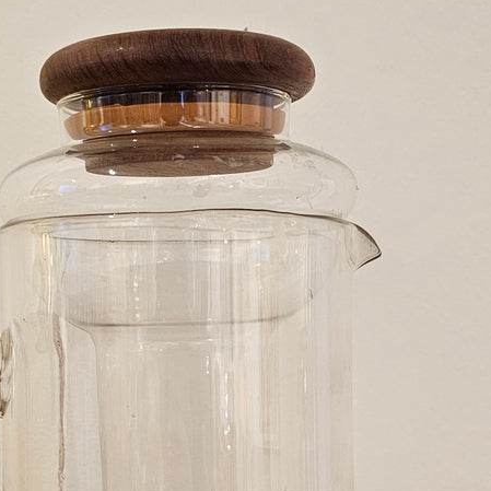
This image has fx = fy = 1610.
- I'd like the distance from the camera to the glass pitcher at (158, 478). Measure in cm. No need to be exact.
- about 55 cm
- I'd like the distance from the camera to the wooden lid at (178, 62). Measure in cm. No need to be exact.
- about 51 cm
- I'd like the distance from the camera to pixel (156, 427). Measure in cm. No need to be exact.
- about 55 cm
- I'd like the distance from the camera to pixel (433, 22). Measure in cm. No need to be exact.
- about 75 cm
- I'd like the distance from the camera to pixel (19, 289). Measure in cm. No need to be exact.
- about 56 cm
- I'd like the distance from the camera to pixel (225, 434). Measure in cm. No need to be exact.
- about 55 cm
